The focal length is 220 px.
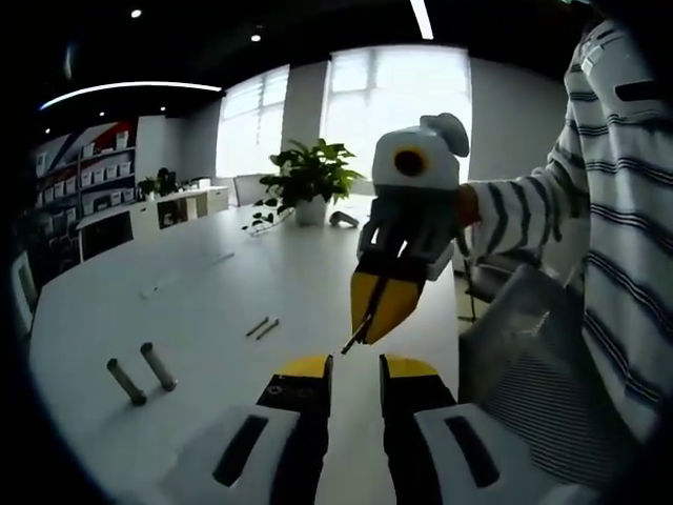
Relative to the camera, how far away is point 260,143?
2938mm

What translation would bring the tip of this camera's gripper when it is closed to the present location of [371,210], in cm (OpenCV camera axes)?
(1.4, -10.1, 8.4)

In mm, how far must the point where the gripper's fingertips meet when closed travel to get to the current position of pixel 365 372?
162

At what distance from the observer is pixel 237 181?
4.772ft

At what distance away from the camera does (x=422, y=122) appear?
17.3cm

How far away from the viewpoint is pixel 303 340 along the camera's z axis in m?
0.300

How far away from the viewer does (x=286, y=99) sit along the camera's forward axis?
242.0 centimetres

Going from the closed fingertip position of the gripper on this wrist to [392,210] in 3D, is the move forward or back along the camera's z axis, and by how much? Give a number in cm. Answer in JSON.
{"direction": "forward", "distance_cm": 7.4}

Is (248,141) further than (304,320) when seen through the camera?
Yes

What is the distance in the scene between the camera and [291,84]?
7.608 ft

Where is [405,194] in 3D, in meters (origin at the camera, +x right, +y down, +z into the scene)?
(0.046, -0.055, 0.184)

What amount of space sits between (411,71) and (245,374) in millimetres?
2920

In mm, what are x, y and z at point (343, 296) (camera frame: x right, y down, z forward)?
(-17, 74, 419)

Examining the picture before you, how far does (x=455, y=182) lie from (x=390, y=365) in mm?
147

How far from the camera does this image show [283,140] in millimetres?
2646

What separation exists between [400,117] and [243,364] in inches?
102.96

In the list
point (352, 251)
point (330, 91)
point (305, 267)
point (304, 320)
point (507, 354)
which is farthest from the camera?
point (330, 91)

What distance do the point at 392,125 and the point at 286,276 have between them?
7.727 ft

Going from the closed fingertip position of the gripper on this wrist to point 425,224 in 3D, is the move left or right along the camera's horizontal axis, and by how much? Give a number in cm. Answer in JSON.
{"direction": "right", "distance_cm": 5.6}

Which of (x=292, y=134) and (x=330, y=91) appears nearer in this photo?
(x=330, y=91)

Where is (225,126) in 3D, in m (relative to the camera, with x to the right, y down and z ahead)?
(-2.334, -2.403, 3.086)

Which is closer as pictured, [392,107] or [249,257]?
[249,257]

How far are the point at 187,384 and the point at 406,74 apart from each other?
295.1cm

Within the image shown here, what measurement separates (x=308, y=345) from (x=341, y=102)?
284.3cm

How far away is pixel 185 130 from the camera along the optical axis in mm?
3510

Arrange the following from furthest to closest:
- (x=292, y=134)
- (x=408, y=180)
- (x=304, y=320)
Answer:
(x=292, y=134) > (x=304, y=320) > (x=408, y=180)

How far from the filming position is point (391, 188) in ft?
0.607
